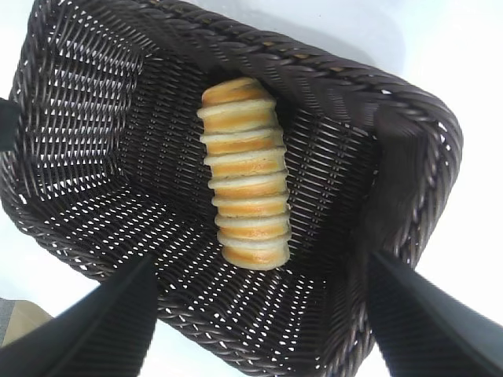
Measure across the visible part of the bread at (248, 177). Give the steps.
Real size ≈ 13.9 cm
Edge pixels: (232, 80), (264, 269)
Size in the image = √((264 − 232)² + (269 − 80)²) = 192 px
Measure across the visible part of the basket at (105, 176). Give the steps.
Real size ≈ 19.0 cm
Edge pixels: (162, 320), (266, 32)
Size in the image = √((266 − 162)² + (320 − 32)²) = 306 px
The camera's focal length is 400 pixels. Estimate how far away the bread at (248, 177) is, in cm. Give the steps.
Distance from the camera = focal length × real size ÷ size in the image = 400 × 13.9 ÷ 192 = 29.0 cm
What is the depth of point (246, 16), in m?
0.343
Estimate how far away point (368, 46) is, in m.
0.317
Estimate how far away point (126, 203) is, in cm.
35.2
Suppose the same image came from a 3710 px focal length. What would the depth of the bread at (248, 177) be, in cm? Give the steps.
Distance from the camera = focal length × real size ÷ size in the image = 3710 × 13.9 ÷ 192 = 268.6 cm
